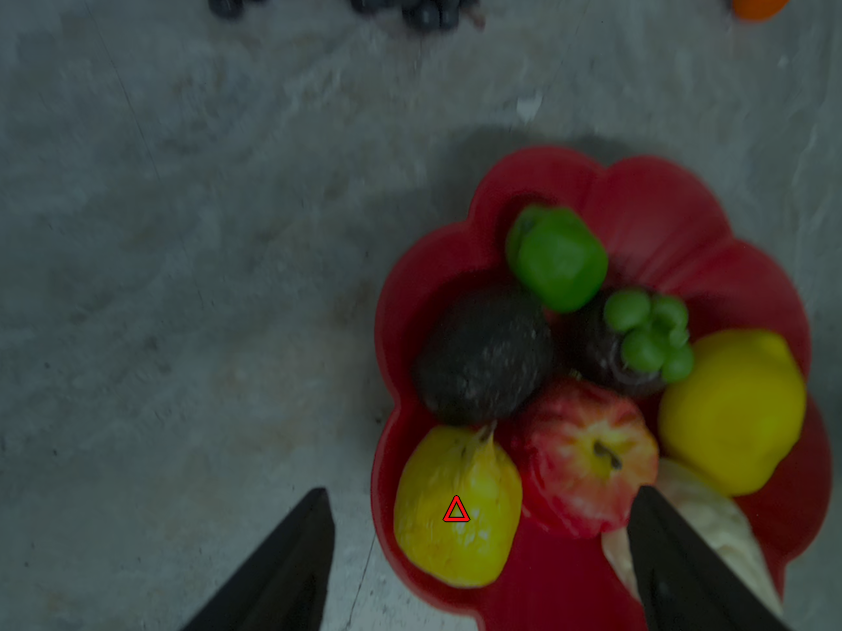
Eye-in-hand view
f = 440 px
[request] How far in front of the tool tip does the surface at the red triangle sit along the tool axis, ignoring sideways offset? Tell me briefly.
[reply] 4.4 cm or so.
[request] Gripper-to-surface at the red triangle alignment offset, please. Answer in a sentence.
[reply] Slide 0.8 cm to the left and 6.3 cm down.
